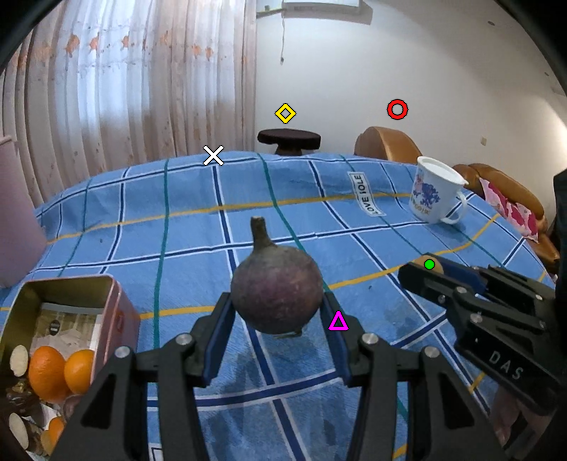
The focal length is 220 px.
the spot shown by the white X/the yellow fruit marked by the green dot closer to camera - The yellow fruit marked by the green dot.
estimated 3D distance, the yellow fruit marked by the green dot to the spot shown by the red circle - 253.1 cm.
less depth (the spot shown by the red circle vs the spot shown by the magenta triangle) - The spot shown by the magenta triangle.
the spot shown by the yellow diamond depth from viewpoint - 212.4 cm.
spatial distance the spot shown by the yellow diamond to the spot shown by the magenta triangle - 252.2 cm.
